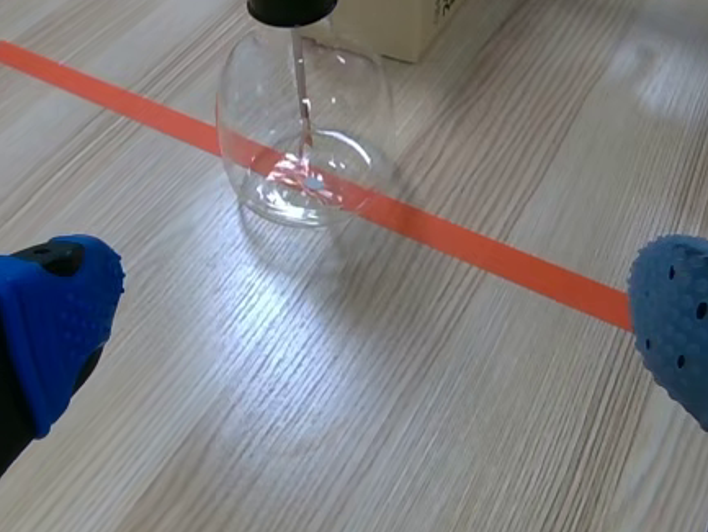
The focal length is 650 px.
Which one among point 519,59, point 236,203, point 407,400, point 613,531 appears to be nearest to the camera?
point 613,531

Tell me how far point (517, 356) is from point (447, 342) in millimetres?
33

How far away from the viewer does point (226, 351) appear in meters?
0.313

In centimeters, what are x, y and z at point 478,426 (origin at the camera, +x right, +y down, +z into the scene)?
(5.4, 7.0, 28.7)

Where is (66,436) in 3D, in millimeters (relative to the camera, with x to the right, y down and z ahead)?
(-132, 78, 292)

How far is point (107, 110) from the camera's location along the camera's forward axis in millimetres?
418

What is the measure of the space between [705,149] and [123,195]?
13.31 inches

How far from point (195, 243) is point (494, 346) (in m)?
0.167

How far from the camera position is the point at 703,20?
438 mm

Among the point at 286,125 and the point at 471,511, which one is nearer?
the point at 471,511

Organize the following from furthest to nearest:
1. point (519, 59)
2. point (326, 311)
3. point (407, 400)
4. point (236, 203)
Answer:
point (519, 59), point (236, 203), point (326, 311), point (407, 400)

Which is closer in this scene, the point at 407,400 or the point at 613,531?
the point at 613,531

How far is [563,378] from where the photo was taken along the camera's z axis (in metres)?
0.297

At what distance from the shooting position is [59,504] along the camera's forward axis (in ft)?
0.902

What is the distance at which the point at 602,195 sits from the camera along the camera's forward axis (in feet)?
1.169

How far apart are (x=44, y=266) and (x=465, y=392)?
0.768ft

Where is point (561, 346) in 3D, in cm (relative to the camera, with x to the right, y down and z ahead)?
(9.7, 3.7, 30.7)

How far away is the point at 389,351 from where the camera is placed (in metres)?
0.309

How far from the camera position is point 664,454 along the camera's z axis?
10.90 inches

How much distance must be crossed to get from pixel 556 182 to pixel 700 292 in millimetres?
282

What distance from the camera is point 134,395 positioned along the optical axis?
30.2 cm

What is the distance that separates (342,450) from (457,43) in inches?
11.44

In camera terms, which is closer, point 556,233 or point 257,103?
point 257,103
